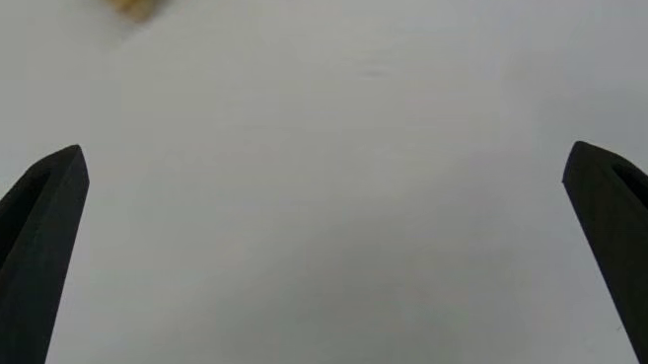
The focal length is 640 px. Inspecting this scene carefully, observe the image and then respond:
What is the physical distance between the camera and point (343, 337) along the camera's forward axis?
0.954ft

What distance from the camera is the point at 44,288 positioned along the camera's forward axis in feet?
0.308

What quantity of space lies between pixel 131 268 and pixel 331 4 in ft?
0.495

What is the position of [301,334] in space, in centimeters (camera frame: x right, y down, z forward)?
(-1.1, 7.0, 29.2)

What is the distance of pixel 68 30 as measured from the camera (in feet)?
0.929

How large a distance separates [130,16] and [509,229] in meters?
0.187

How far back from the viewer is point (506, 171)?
281mm

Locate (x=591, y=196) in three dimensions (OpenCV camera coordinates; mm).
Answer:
(47, 3, 116)

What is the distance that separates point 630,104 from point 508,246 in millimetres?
79

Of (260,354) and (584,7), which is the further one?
(260,354)

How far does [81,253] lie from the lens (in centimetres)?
29.3

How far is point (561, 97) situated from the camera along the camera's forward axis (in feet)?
0.909

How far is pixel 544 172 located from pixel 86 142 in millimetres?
205

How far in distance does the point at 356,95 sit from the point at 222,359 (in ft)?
0.448

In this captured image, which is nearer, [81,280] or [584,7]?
[584,7]

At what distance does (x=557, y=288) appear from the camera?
0.284m

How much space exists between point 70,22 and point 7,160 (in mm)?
71

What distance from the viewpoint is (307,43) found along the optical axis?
0.279 metres

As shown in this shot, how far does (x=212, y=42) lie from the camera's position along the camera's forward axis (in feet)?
0.922

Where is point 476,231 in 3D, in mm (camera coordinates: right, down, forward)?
(67, 22, 284)
